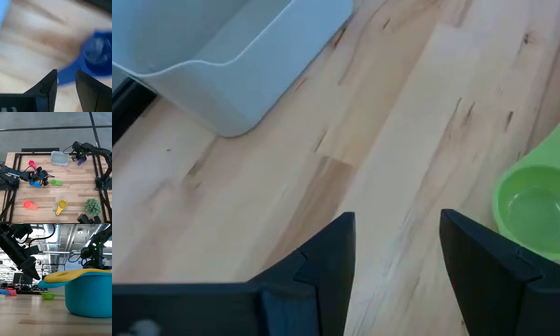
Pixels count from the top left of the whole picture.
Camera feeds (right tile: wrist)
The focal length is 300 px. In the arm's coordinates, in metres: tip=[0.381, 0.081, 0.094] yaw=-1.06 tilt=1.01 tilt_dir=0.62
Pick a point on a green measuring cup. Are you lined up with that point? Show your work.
Green measuring cup: pixel (557, 195)
Where the gripper would land if lowered vertically: (411, 285)
Error right in the picture ≈ 0.086 m
Error up in the picture ≈ 0.039 m
Picture right, in the arm's axes = (cos(yaw), sin(yaw)) = (cos(-1.06), sin(-1.06)) = (0.489, -0.872)
Picture up, in the arm's axes = (-sin(yaw), cos(yaw)) = (0.872, 0.489)
Move = error right · picture right + error up · picture up = 0.086 · (0.489, -0.872) + 0.039 · (0.872, 0.489) = (0.076, -0.056) m
Target = tip + move = (0.381, 0.081) + (0.076, -0.056) = (0.457, 0.025) m
Length of the move = √(0.076² + (-0.056)²) = 0.094 m
Lined up (within 0.02 m)? 0.094 ≥ 0.02, so no
